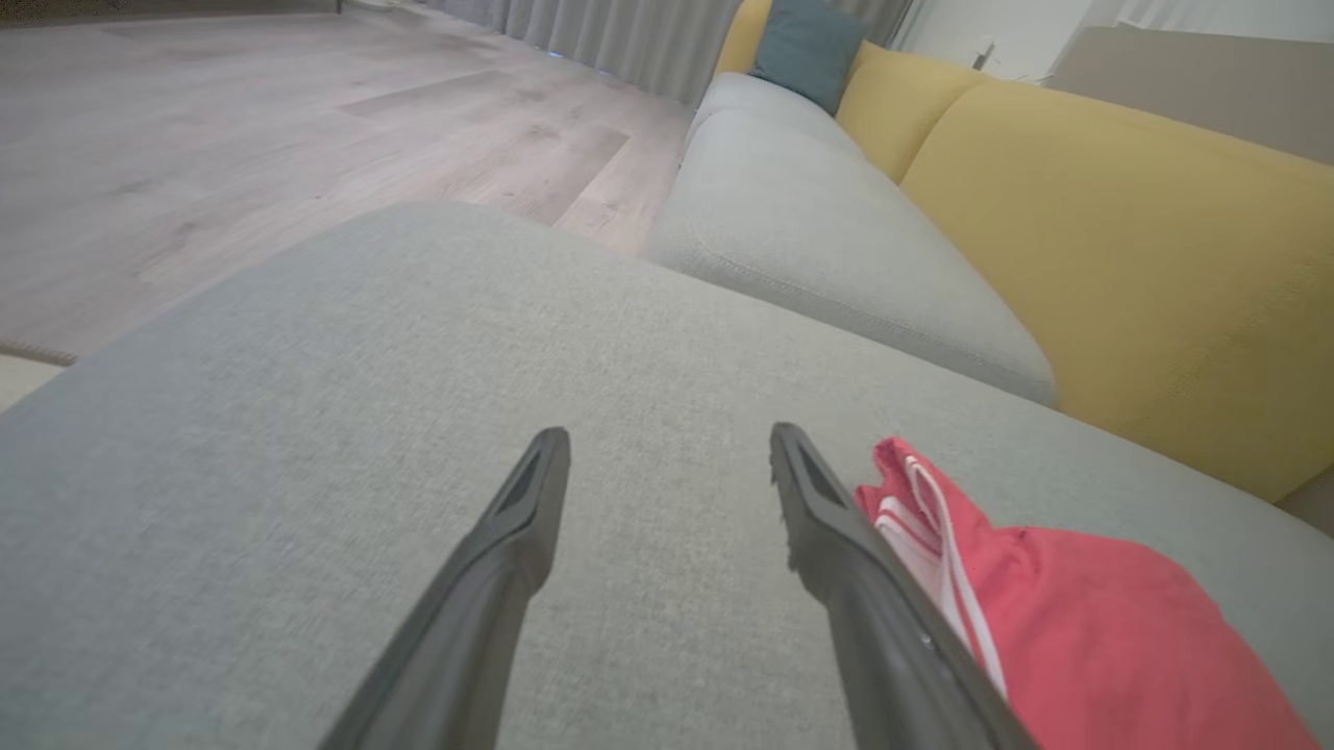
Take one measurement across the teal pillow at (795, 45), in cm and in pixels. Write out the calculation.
True span ~ 43.2 cm
Endpoints: (763, 33), (850, 66)
Span in the image = sqrt((850 - 763)**2 + (66 - 33)**2) = 93 px
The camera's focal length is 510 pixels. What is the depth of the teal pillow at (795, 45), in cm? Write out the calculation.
Depth = focal length * true span / span in the image = 510 * 43.2 / 93 = 236.9 cm
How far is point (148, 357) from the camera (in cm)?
21.4
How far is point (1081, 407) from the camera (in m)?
0.673
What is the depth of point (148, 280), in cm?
71.6
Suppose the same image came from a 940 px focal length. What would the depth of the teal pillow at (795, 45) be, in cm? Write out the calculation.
Depth = focal length * true span / span in the image = 940 * 43.2 / 93 = 436.6 cm
